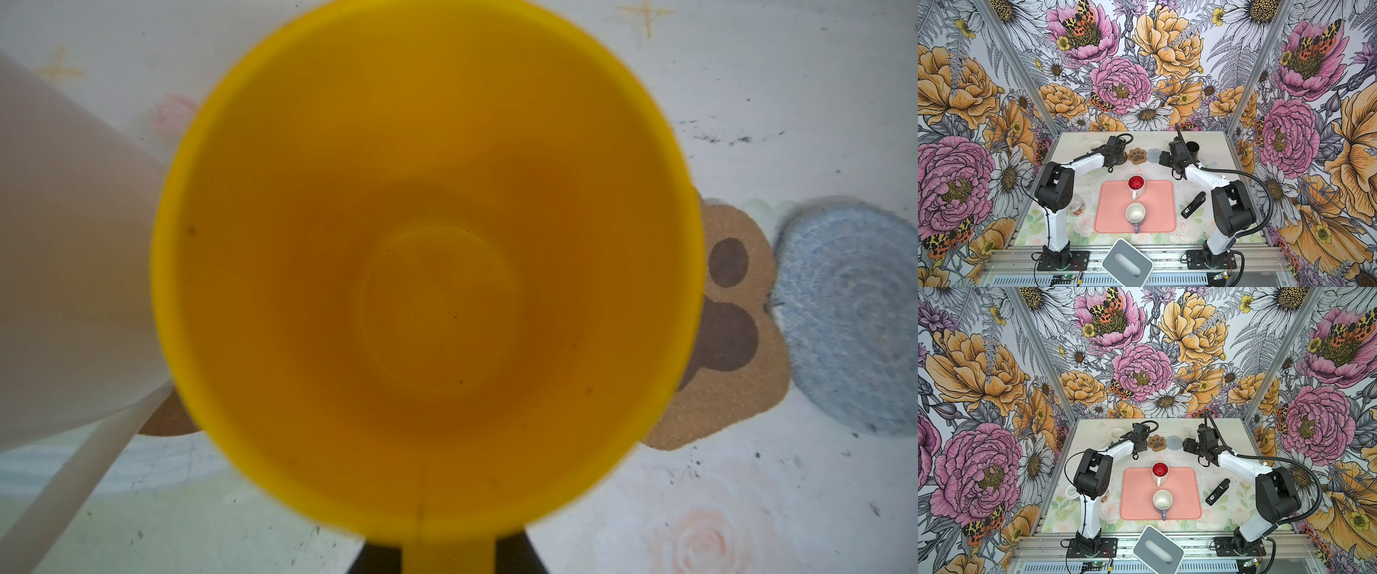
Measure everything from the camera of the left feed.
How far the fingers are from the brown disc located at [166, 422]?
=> Roughly 12.6 cm.
